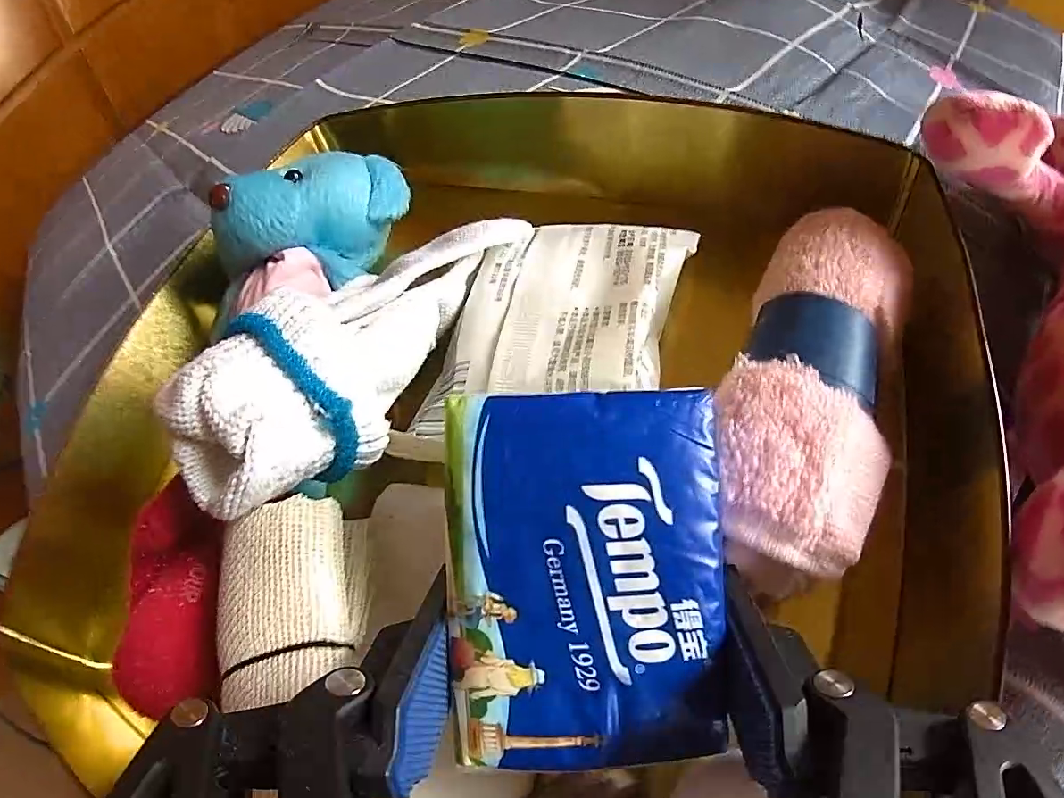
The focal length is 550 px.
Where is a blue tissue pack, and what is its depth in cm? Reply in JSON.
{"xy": [591, 566], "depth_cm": 9.5}
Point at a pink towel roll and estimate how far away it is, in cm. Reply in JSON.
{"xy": [814, 414], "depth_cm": 11.8}
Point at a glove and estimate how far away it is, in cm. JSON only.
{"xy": [287, 396], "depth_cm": 11.2}
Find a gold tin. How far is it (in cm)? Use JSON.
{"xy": [970, 378], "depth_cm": 11.7}
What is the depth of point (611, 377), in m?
0.137
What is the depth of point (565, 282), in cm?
15.9
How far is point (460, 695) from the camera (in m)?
0.091
